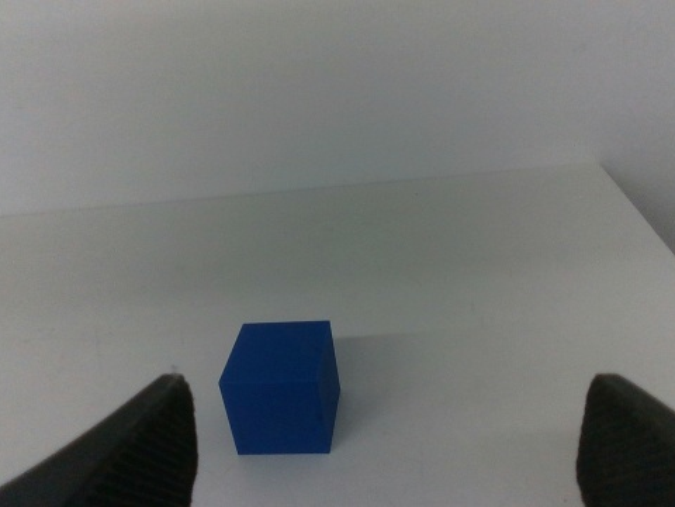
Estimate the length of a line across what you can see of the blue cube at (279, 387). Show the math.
Real span ≈ 6.7 cm
Edges: (278, 323), (281, 453)
Span in pixels = √((281 − 278)² + (453 − 323)²) = 130 px
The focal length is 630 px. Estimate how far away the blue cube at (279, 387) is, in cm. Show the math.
Depth = focal length × real span / span in pixels = 630 × 6.7 / 130 = 32.5 cm
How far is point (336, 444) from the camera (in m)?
0.338
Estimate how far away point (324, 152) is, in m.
0.625
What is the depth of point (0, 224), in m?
0.651
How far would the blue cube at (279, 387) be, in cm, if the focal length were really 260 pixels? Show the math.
Depth = focal length × real span / span in pixels = 260 × 6.7 / 130 = 13.4 cm
